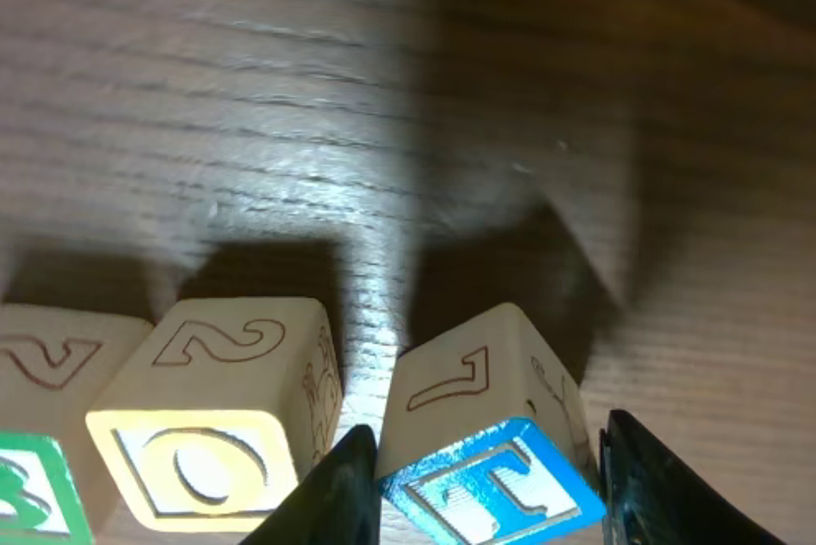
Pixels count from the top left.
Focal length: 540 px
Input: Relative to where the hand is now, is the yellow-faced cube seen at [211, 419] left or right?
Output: left
